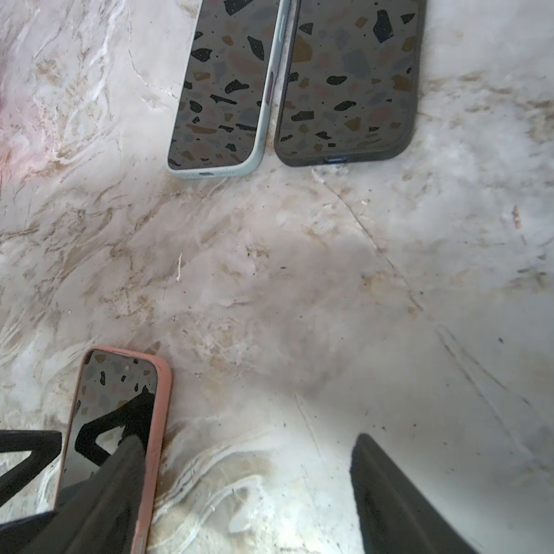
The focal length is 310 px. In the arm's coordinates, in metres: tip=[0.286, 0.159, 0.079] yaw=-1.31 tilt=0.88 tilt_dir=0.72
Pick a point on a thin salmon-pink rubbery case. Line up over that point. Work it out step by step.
Thin salmon-pink rubbery case: at (163, 372)
Spot straight below the gripper: (309, 423)
Offset right in the image ≈ -0.083 m
Offset up in the image ≈ 0.023 m
Image right, in the arm's axes = (cos(yaw), sin(yaw)) = (cos(-1.31), sin(-1.31)) = (0.258, -0.966)
Image up, in the arm's axes = (-sin(yaw), cos(yaw)) = (0.966, 0.258)
Move = offset right × image right + offset up × image up = -0.083 × (0.258, -0.966) + 0.023 × (0.966, 0.258) = (0.001, 0.086) m
Goal = tip + move = (0.286, 0.159) + (0.001, 0.086) = (0.287, 0.245) m
Length of the move = √(0.001² + 0.086²) = 0.086 m
Lined up before moving (within 0.02 m)? 0.086 ≥ 0.02, so no
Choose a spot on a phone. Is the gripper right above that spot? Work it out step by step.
Phone: at (219, 137)
Spot straight below the gripper: (309, 423)
Offset right in the image ≈ -0.045 m
Offset up in the image ≈ 0.160 m
Image right, in the arm's axes = (cos(yaw), sin(yaw)) = (cos(-1.31), sin(-1.31)) = (0.258, -0.966)
Image up, in the arm's axes = (-sin(yaw), cos(yaw)) = (0.966, 0.258)
Move = offset right × image right + offset up × image up = -0.045 × (0.258, -0.966) + 0.160 × (0.966, 0.258) = (0.143, 0.085) m
Goal = tip + move = (0.286, 0.159) + (0.143, 0.085) = (0.429, 0.244) m
Length of the move = √(0.143² + 0.085²) = 0.166 m
Lined up (within 0.02 m)? 0.166 ≥ 0.02, so no
